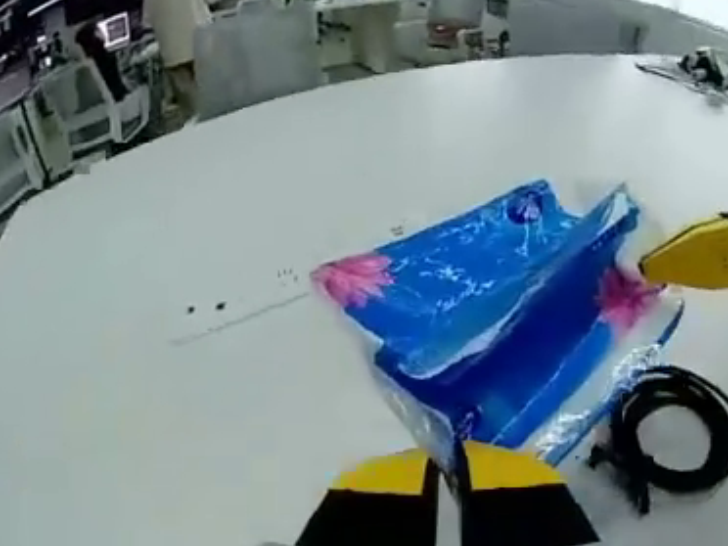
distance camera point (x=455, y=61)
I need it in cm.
232.6
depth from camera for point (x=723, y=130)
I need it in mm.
590
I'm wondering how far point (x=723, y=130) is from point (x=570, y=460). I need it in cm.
83.6
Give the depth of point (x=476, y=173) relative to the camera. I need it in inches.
19.7
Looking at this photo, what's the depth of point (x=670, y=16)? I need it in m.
1.449
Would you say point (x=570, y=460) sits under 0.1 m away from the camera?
No.
